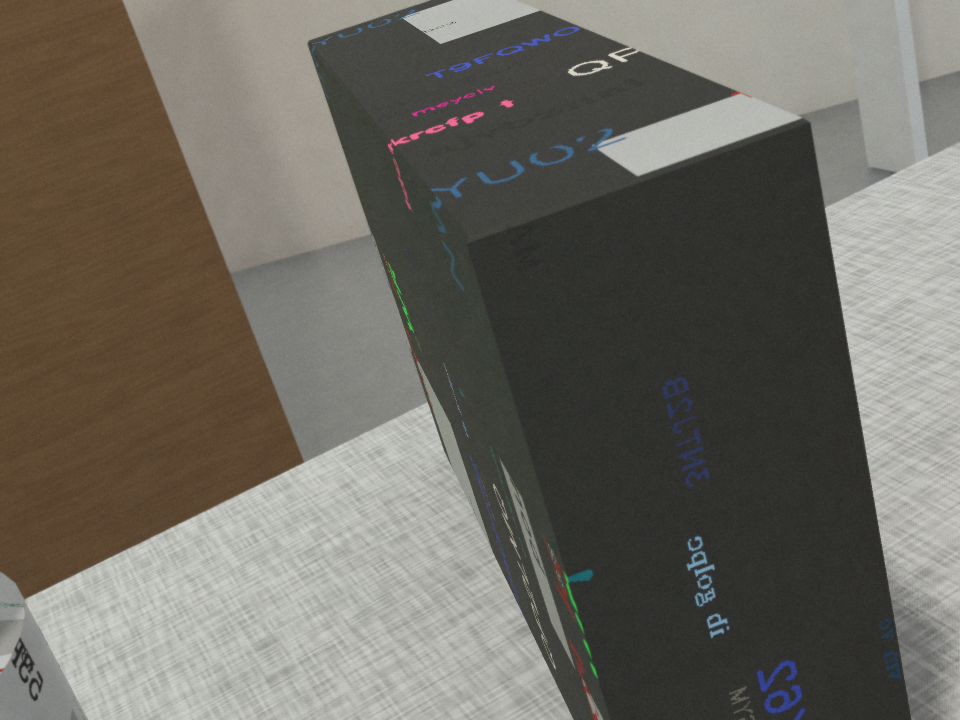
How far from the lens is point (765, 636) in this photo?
230 mm

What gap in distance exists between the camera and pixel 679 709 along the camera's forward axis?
9.13 inches

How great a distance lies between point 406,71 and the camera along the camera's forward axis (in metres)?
0.306

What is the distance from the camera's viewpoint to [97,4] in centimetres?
167.9

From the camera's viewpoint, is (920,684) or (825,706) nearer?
(825,706)

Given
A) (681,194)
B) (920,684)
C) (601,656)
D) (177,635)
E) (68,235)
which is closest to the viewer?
(681,194)

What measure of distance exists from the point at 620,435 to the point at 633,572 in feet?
0.088

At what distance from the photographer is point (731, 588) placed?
224mm

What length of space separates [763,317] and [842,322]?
0.048ft

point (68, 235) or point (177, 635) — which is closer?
point (177, 635)

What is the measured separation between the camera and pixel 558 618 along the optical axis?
10.09 inches

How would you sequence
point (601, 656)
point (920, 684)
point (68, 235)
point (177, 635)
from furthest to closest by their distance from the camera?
point (68, 235) > point (177, 635) > point (920, 684) > point (601, 656)

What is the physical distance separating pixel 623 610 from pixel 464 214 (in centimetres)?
7.5

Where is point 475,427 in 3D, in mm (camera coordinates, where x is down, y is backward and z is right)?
(15, -288, -1)

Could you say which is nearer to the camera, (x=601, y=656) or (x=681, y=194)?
(x=681, y=194)

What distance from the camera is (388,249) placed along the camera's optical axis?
1.180 feet

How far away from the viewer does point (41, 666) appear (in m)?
0.204

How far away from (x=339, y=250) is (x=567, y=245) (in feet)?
10.132

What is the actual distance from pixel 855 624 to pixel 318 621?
0.190 meters

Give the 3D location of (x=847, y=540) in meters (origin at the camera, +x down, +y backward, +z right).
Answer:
(0.032, -0.227, 0.066)

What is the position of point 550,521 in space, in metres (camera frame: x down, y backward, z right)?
(0.027, -0.210, 0.012)

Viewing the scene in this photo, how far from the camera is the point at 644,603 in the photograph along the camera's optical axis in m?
0.221

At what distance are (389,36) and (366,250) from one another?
9.356ft
